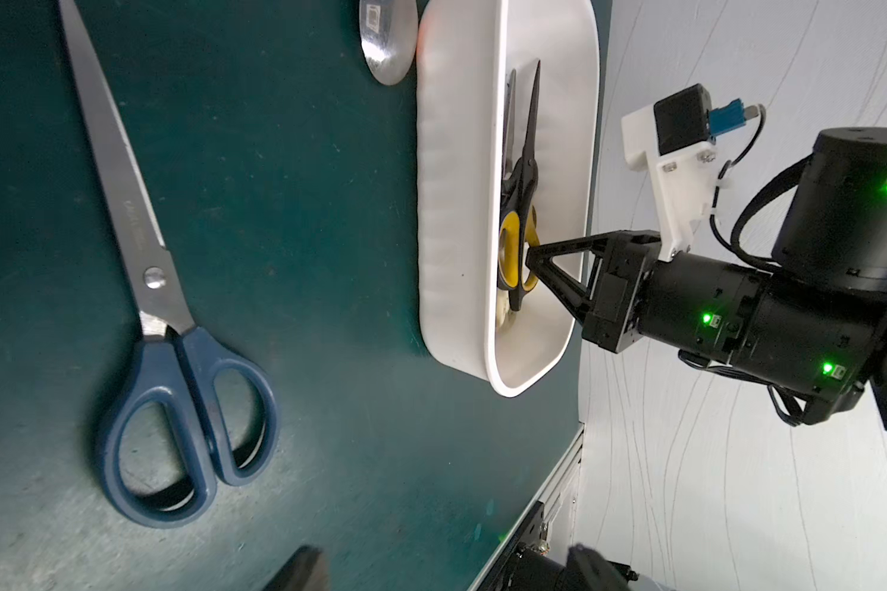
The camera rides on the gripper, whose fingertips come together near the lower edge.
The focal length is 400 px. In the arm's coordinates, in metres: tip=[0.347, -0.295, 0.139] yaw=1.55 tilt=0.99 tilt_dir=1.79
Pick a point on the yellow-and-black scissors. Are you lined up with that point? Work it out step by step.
Yellow-and-black scissors: at (519, 184)
Where the gripper would land, going straight down: (205, 438)
Error right in the picture ≈ 0.235 m
Error up in the picture ≈ 0.104 m
Picture right, in the arm's axes = (cos(yaw), sin(yaw)) = (cos(1.55), sin(1.55)) = (0.021, 1.000)
Picture up, in the arm's axes = (-sin(yaw), cos(yaw)) = (-1.000, 0.021)
Move = error right × picture right + error up × picture up = 0.235 × (0.021, 1.000) + 0.104 × (-1.000, 0.021) = (-0.099, 0.237) m
Goal = tip + move = (0.347, -0.295) + (-0.099, 0.237) = (0.248, -0.058) m
Distance to move = √((-0.099)² + 0.237²) = 0.257 m
Lined up (within 0.02 m)? 0.257 ≥ 0.02, so no
